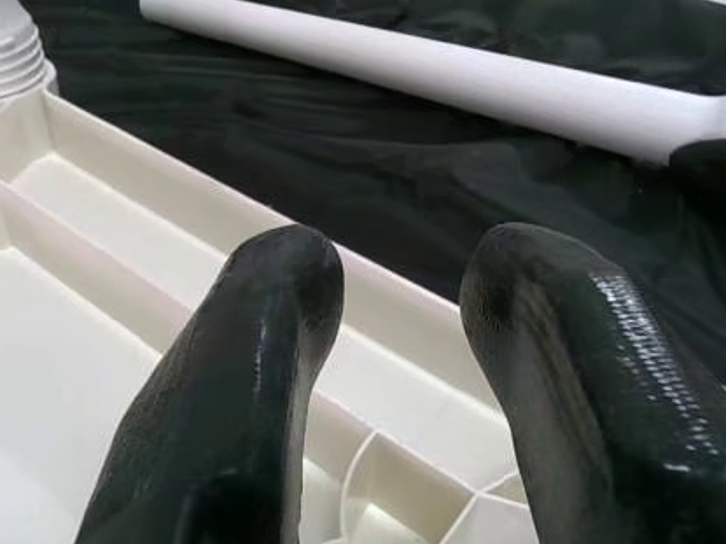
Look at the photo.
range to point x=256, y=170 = 308 millimeters
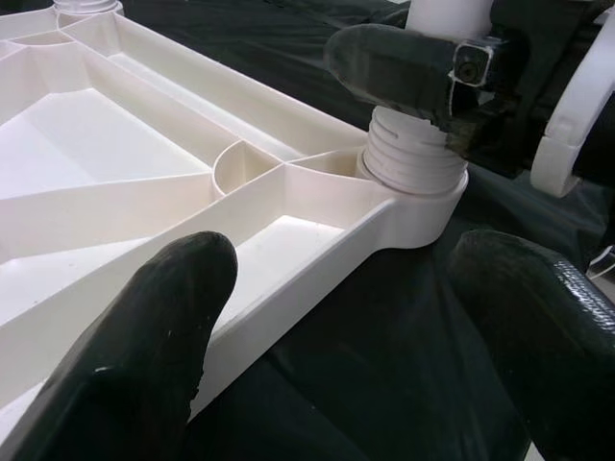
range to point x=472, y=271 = 85 millimeters
